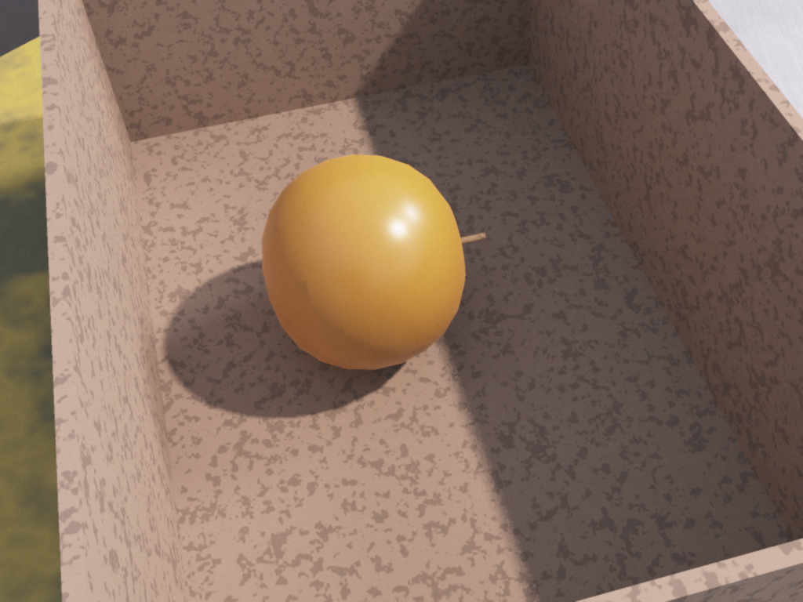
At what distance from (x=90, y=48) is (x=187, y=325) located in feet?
0.375

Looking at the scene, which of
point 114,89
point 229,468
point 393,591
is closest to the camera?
point 393,591

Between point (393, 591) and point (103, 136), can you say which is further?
point (103, 136)

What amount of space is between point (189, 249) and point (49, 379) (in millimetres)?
76

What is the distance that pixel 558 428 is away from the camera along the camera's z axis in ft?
1.086

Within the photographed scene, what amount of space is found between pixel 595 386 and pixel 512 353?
0.033 meters

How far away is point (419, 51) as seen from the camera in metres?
0.433

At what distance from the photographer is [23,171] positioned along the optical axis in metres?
0.425

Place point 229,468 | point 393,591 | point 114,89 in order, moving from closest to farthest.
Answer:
1. point 393,591
2. point 229,468
3. point 114,89

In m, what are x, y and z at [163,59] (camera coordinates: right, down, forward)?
(-0.102, -0.103, 0.402)

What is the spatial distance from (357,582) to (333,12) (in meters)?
0.239

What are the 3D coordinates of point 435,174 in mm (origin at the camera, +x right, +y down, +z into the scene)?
(15, -55, 411)

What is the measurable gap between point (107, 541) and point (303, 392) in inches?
5.60

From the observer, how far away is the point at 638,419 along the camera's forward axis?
332 mm

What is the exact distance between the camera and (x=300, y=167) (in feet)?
1.367

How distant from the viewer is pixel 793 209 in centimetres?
26.0

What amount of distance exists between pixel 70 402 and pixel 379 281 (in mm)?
115

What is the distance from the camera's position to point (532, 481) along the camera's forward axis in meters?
0.319

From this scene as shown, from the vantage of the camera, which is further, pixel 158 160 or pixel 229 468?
pixel 158 160

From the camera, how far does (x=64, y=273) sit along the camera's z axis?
228mm

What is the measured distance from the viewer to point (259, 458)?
0.327 meters

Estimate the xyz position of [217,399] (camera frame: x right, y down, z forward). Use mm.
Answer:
(-67, 36, 343)
